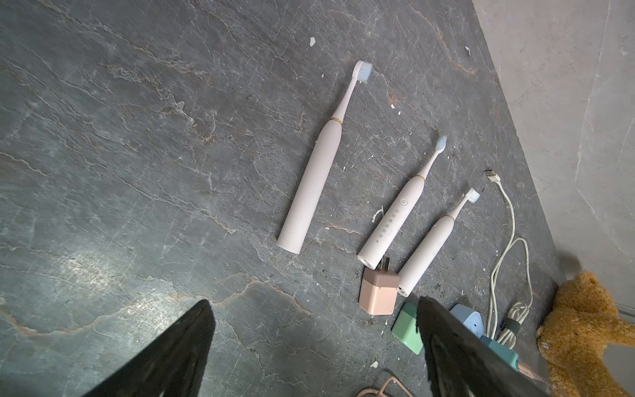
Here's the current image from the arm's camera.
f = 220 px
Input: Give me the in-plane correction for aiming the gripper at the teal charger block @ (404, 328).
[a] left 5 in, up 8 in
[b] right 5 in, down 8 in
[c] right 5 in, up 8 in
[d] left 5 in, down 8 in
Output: b
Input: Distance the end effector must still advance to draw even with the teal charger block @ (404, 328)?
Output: 5 in
